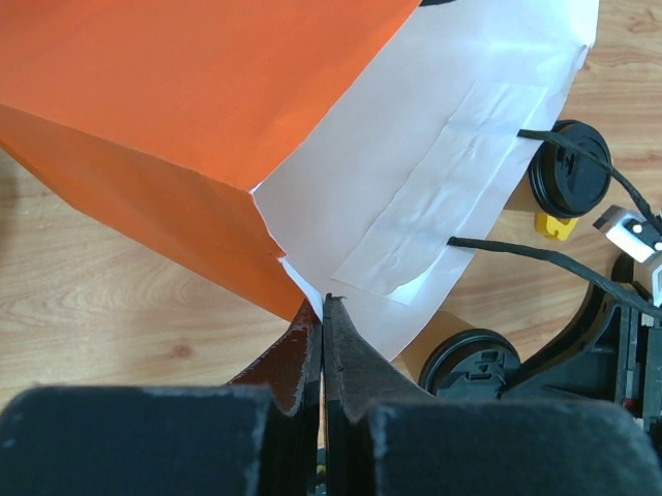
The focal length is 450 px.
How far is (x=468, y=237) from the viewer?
0.26 meters

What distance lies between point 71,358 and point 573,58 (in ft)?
1.35

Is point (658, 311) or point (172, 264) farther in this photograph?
point (172, 264)

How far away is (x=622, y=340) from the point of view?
29.8cm

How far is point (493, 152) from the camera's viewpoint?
0.28 metres

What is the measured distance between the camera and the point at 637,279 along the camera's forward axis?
318mm

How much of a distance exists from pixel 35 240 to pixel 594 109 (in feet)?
1.98

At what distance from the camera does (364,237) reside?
0.27m

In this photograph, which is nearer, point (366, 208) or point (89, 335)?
point (366, 208)

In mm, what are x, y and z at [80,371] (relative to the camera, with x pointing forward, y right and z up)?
(337, -192, -95)

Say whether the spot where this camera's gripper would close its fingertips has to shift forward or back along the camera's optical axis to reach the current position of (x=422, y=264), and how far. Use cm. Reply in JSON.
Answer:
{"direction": "forward", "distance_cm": 10.2}

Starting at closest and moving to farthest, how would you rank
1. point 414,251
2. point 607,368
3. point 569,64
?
point 414,251
point 569,64
point 607,368

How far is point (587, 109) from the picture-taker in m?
0.54

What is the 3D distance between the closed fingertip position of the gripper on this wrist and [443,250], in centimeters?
12.7

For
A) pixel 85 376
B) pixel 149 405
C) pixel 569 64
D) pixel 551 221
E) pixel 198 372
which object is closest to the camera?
pixel 149 405

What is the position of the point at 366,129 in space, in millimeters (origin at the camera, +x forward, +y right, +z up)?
(276, 22, 73)

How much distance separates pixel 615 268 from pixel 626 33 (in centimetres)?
29.6

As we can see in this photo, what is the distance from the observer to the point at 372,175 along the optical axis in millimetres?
277

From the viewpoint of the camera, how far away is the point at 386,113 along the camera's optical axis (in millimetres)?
281

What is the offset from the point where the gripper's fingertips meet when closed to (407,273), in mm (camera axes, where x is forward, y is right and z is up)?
(101, 45, 5)

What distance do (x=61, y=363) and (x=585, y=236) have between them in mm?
565

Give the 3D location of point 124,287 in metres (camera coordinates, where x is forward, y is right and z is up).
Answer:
(0.348, -0.162, -0.031)

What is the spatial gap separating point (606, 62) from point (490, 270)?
1.012ft

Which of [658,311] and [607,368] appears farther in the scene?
[607,368]

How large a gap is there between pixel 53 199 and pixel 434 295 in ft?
0.93

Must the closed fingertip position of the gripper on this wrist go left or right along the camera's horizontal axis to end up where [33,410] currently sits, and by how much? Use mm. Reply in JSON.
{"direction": "left", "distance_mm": 20}

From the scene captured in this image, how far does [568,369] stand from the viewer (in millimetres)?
326
